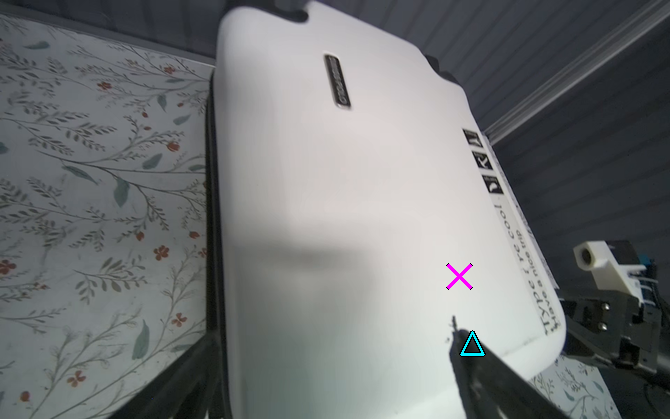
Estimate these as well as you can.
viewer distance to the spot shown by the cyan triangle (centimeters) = 8
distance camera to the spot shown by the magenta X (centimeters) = 18
